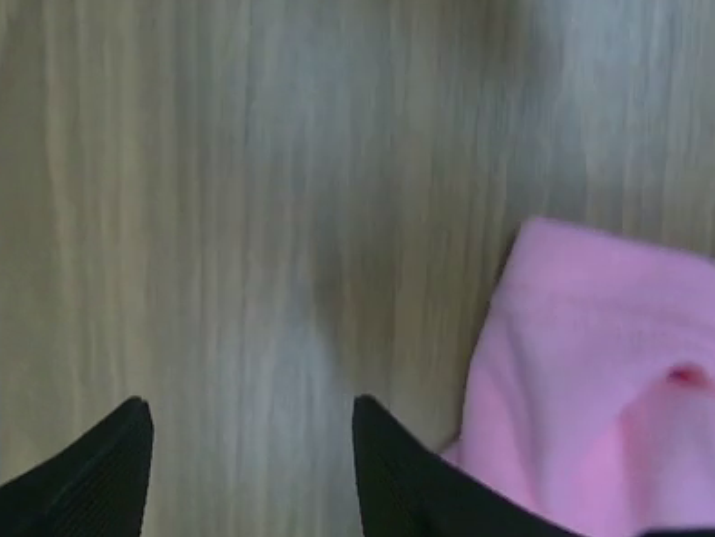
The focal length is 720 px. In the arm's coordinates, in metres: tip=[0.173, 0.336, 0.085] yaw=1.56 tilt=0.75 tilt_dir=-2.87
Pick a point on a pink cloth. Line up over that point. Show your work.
Pink cloth: at (619, 416)
Where the gripper would land: (318, 342)
Error right in the picture ≈ 0.081 m
Error up in the picture ≈ -0.012 m
Picture right, in the arm's axes = (cos(yaw), sin(yaw)) = (cos(1.56), sin(1.56)) = (0.011, 1.000)
Picture up, in the arm's axes = (-sin(yaw), cos(yaw)) = (-1.000, 0.011)
Move = error right × picture right + error up × picture up = 0.081 × (0.011, 1.000) + (-0.012) × (-1.000, 0.011) = (0.013, 0.081) m
New position = tip + move = (0.173, 0.336) + (0.013, 0.081) = (0.186, 0.417) m
Length of the move = √(0.013² + 0.081²) = 0.082 m
Lined up to begin with (within 0.02 m)? 0.082 ≥ 0.02, so no
